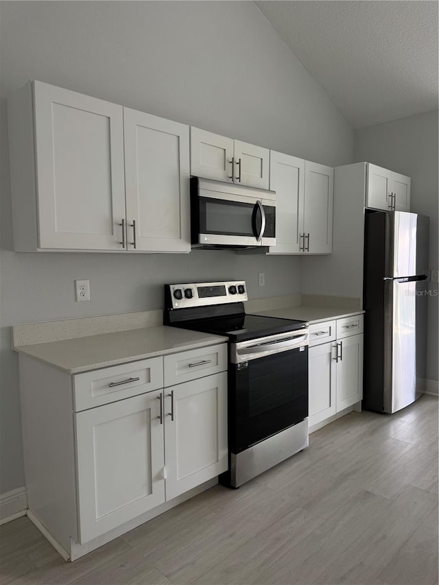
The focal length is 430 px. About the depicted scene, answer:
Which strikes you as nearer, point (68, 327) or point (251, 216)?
point (68, 327)

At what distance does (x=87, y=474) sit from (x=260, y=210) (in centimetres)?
190

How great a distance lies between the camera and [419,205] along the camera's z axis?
162 inches

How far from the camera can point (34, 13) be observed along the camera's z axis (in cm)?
219

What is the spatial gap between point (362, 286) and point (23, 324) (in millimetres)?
2617

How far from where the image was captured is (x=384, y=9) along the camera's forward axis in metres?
3.00

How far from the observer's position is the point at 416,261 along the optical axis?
3715mm

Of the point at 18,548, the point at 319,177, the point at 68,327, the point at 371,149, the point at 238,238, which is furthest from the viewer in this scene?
the point at 371,149

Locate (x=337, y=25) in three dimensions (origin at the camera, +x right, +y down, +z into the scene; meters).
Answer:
(0.89, -2.01, 3.26)

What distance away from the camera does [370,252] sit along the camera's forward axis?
3574mm

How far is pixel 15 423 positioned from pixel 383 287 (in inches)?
110

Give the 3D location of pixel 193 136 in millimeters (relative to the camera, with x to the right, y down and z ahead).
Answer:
(-156, -921, 2559)

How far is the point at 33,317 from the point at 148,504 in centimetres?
110

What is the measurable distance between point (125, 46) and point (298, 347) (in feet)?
6.99

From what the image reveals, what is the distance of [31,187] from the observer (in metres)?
1.99

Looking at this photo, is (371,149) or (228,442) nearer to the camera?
(228,442)

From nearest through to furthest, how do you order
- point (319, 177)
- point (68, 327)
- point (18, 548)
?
point (18, 548) → point (68, 327) → point (319, 177)

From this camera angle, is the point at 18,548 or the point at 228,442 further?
the point at 228,442

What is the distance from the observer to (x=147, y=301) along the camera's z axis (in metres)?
2.76

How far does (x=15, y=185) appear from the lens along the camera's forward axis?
211 centimetres

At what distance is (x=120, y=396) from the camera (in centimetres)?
192

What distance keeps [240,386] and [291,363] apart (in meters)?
0.50

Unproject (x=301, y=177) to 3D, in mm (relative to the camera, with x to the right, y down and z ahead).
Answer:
(643, -899, 3395)
